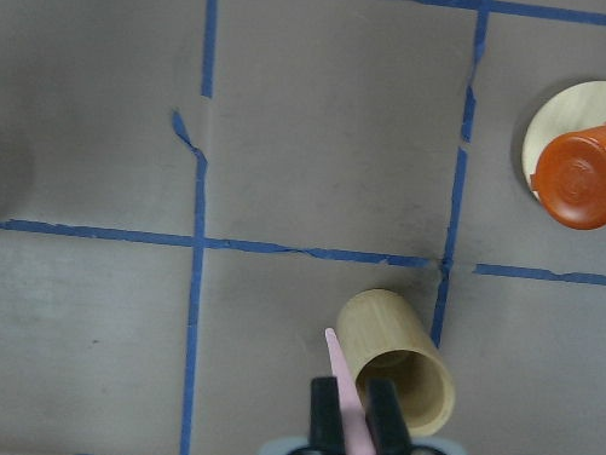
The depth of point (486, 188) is 0.516 metres.
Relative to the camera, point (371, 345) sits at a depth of 0.429 metres.
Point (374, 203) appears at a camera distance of 0.519 metres.
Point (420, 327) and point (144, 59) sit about 0.332 metres from each other.
